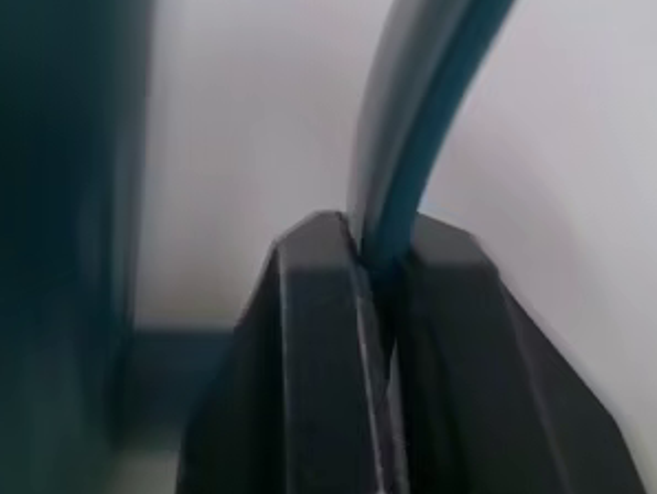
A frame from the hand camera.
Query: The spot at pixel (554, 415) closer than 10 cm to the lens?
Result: Yes
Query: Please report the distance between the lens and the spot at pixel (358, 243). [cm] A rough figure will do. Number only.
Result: 8
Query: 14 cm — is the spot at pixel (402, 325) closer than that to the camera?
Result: Yes
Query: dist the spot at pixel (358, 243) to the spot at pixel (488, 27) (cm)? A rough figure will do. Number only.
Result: 2
